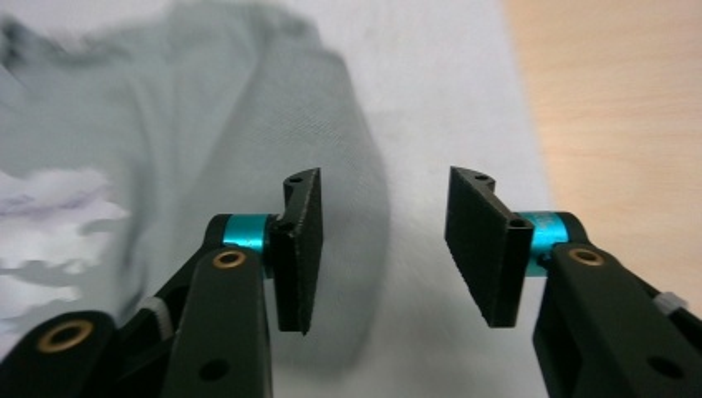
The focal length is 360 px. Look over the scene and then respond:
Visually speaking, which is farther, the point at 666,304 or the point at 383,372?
the point at 383,372

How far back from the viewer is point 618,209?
0.446 ft

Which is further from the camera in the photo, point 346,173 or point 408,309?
point 346,173

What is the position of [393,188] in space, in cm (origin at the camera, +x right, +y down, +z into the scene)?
(1.7, -0.4, 14.3)

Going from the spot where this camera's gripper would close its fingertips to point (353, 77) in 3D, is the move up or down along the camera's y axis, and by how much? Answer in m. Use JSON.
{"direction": "up", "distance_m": 0.067}

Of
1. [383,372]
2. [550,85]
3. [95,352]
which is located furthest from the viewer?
[550,85]

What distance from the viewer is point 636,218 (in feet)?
0.44

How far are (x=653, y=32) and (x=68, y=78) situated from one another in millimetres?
337

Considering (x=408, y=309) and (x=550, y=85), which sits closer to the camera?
(x=408, y=309)

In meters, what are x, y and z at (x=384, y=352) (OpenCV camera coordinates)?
(0.011, 0.049, 0.113)

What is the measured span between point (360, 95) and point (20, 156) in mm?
197

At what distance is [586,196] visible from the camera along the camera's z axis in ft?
0.46

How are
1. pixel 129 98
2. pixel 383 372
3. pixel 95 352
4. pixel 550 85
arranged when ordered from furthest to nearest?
pixel 129 98 > pixel 550 85 > pixel 383 372 > pixel 95 352

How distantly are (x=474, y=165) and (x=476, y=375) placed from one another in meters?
0.07

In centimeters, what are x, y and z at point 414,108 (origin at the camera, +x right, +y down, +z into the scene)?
(2.9, -4.0, 16.1)

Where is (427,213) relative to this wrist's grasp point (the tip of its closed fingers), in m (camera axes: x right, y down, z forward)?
(0.020, -0.001, 0.022)

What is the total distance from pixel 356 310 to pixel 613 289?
7.8 centimetres

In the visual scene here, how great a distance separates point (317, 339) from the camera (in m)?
0.12

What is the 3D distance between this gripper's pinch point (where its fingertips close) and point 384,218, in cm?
2.5

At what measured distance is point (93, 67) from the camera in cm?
23.3

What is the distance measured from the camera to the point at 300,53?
0.20 meters

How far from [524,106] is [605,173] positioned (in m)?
0.04

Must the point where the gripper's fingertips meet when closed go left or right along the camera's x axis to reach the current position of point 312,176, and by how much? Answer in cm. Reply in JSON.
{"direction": "left", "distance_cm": 2.0}

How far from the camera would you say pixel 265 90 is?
0.19m

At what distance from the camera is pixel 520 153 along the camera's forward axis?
139mm

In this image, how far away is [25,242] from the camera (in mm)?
172
